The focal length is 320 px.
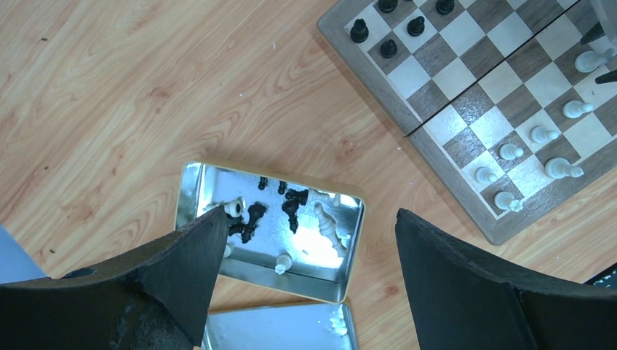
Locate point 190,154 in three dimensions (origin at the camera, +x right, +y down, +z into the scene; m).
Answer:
(-0.145, -0.027, 0.369)

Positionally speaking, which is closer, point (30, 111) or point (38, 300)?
point (38, 300)

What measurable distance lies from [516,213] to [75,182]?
0.508m

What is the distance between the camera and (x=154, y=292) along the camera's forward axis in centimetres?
8.0

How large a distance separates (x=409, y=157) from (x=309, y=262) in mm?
164

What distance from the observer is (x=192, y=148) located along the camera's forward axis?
0.367 m

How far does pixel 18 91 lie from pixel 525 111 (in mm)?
574

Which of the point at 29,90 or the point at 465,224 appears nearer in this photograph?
the point at 465,224

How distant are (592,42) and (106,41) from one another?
50.0cm

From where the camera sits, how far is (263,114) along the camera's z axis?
351 millimetres

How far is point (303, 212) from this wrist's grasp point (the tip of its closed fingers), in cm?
21.0

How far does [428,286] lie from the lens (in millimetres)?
107

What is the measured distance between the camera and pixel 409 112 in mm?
307

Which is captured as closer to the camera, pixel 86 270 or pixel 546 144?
pixel 86 270

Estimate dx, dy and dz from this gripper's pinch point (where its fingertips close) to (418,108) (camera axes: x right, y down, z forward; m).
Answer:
(0.102, -0.085, 0.156)

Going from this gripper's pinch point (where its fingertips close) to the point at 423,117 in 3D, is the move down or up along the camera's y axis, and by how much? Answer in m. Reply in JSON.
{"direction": "up", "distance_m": 0.076}

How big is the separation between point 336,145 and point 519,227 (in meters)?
0.201

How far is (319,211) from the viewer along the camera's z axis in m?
0.349

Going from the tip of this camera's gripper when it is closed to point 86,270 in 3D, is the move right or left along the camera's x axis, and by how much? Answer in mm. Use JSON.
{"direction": "left", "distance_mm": 54}

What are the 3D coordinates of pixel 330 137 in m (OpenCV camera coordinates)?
(0.018, -0.045, 0.345)

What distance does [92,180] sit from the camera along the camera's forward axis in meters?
0.389

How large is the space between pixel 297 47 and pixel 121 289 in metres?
0.317

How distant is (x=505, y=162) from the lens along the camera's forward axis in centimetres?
30.3

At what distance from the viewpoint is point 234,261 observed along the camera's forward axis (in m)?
0.371

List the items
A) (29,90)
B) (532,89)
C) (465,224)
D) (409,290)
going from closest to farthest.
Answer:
(409,290)
(532,89)
(465,224)
(29,90)

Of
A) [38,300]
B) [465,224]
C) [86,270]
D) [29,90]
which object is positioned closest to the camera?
[38,300]

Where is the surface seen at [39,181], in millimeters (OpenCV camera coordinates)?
(-351, 4, 398)
